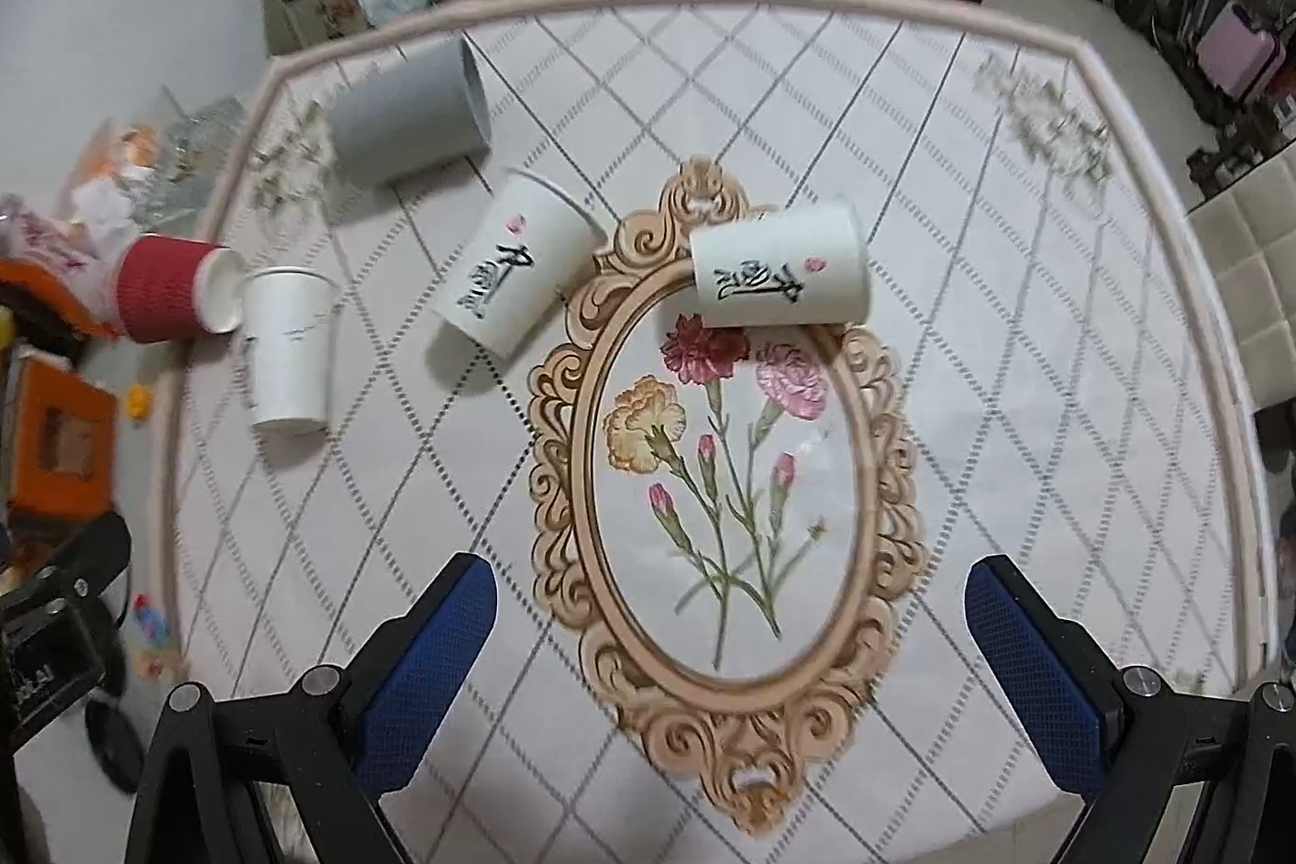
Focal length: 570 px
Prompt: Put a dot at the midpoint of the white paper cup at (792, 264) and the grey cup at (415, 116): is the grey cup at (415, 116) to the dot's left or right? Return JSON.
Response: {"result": "left"}

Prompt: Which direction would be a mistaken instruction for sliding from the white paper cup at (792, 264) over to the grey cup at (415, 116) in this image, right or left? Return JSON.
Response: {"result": "right"}

